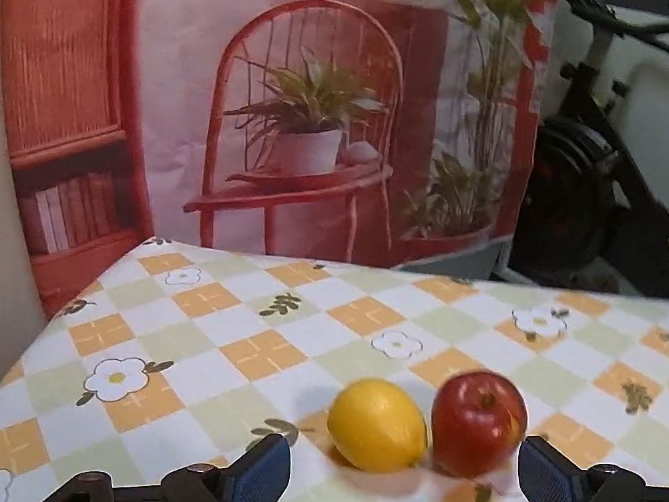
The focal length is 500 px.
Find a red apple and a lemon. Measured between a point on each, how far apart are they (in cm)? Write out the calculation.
Red apple: at (477, 412), depth: about 29.2 cm
Lemon: at (376, 424), depth: about 28.9 cm
Gap across the image: about 6.0 cm
Depth gap = 29.2 - 28.9 = 0.3 cm
Distance = sqrt(gap across the image^2 + depth gap^2) = sqrt(6.0^2 + 0.3^2) = 6.0 cm
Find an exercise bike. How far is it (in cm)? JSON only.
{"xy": [573, 219], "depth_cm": 139.1}
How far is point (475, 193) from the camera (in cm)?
125.7
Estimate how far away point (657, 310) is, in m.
0.55
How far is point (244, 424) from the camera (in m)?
0.34
